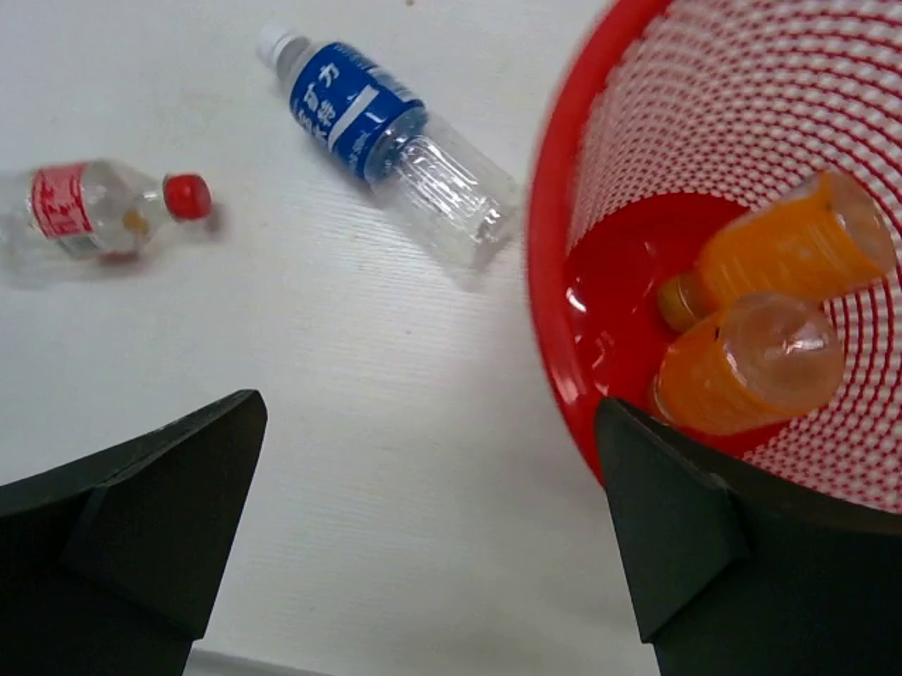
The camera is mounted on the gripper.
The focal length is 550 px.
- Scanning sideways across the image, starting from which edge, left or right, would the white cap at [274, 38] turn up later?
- right
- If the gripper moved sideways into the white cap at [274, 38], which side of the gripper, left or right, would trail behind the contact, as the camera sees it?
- right
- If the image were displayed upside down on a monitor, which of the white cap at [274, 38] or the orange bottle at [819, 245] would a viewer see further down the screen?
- the white cap
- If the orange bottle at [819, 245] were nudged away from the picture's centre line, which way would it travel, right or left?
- right
